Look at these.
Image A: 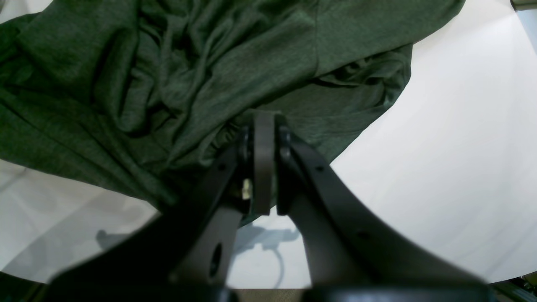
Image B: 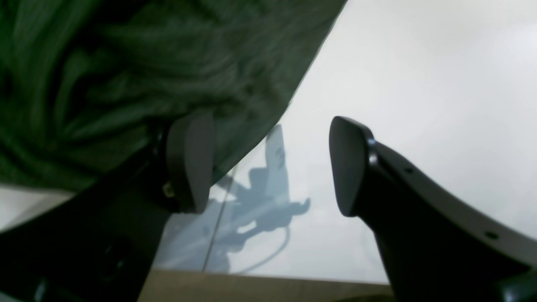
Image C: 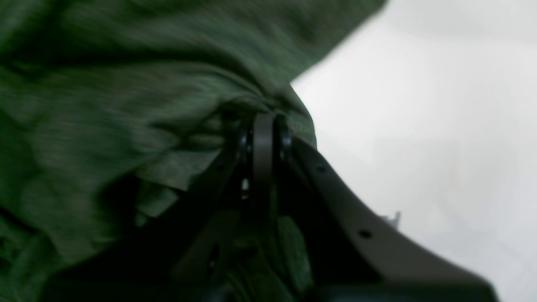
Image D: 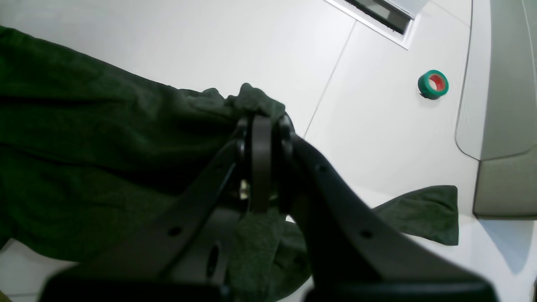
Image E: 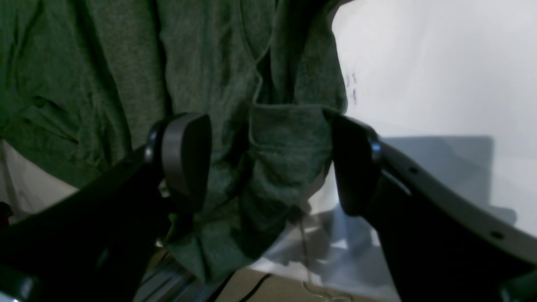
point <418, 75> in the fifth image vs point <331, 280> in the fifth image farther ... Point <331, 280> in the fifth image.
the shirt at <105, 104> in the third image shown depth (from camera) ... 0.114 m.
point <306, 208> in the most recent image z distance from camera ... 0.136 m.
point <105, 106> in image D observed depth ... 0.287 m.
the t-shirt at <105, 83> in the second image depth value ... 0.138 m.
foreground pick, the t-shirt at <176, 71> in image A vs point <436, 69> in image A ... The t-shirt at <176, 71> in image A.
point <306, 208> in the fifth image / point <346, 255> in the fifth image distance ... 0.034 m.
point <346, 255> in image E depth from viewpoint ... 0.132 m.
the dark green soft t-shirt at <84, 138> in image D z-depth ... 0.283 m.
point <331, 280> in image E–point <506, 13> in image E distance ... 0.150 m.
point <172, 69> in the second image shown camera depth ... 0.147 m.
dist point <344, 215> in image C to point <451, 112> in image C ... 0.130 m.
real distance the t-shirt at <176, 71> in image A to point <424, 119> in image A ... 0.276 m.
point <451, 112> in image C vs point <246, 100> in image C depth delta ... 0.022 m.
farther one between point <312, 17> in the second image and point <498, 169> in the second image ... Point <498, 169> in the second image.
